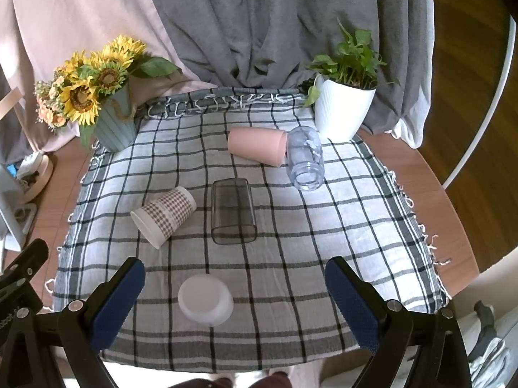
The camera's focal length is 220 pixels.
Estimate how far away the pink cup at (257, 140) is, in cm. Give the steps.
Physical size ≈ 6.6 cm
Opposite edges: (254, 160), (260, 127)
Size in pixels = √((260 - 254)² + (160 - 127)²) = 34 px
Depth = focal length × physical size / size in pixels = 220 × 6.6 / 34 = 42.7 cm
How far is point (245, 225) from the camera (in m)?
0.365
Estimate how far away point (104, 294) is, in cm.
7.1
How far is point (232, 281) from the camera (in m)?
0.308
